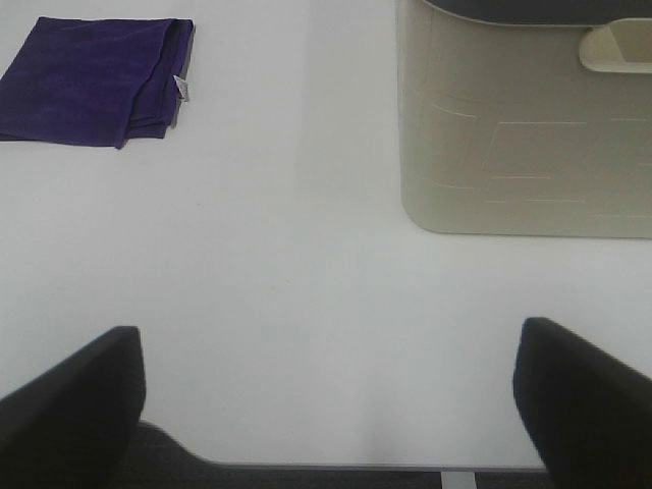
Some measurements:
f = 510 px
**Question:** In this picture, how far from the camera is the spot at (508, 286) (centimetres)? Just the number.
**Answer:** 36.8

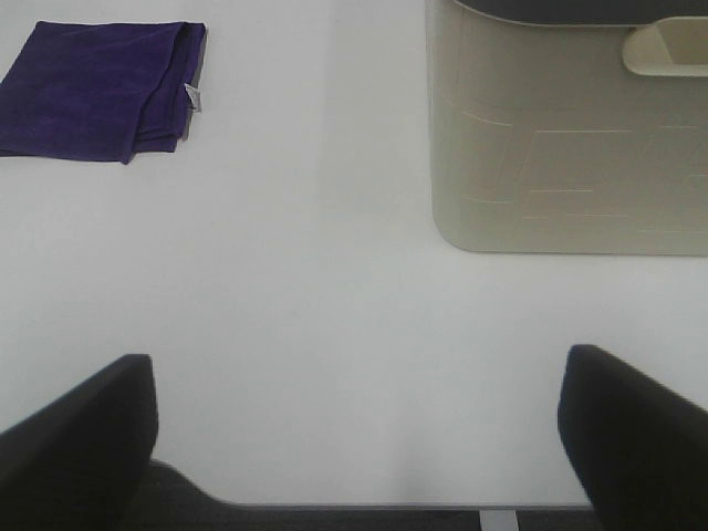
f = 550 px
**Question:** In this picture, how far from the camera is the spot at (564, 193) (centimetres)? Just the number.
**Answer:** 32.4

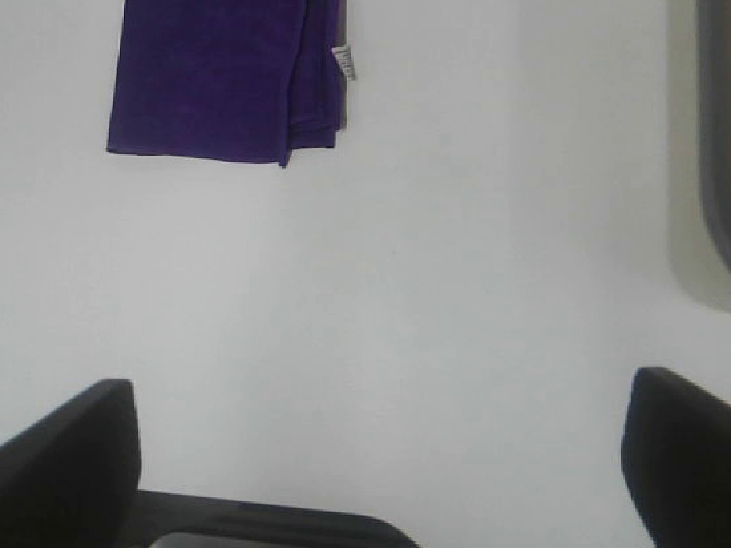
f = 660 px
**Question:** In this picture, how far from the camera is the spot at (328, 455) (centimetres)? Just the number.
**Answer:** 44.0

